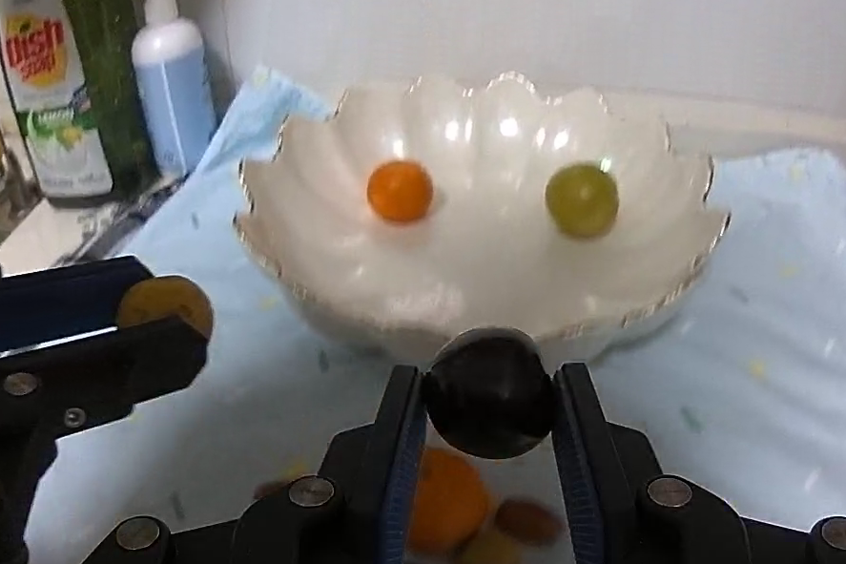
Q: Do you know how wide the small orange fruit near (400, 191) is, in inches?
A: Approx. 1.8 in
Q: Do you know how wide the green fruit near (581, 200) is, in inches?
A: Approx. 1.9 in
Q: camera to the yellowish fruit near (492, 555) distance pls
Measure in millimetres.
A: Approx. 200 mm
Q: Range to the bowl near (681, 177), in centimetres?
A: Approx. 36.0 cm
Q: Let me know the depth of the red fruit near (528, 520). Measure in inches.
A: Approx. 8.5 in
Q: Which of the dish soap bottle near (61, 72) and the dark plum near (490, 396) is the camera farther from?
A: The dish soap bottle
